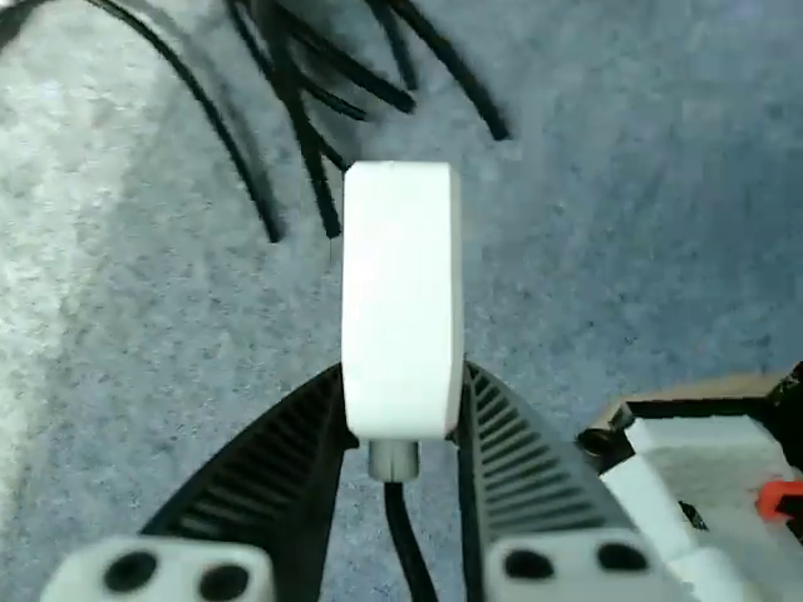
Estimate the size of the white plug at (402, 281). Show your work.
Physical size ≈ 5.3 cm
Endpoints: (402, 162), (402, 439)
Apparent size = 439 - 162 = 277 px
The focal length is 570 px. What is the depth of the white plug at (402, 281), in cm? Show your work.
Depth = focal length * physical size / apparent size = 570 * 5.3 / 277 = 10.9 cm
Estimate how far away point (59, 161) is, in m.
0.19
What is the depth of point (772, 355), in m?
0.23
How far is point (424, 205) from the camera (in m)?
0.11
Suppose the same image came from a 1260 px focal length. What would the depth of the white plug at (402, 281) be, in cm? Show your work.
Depth = focal length * physical size / apparent size = 1260 * 5.3 / 277 = 24.1 cm
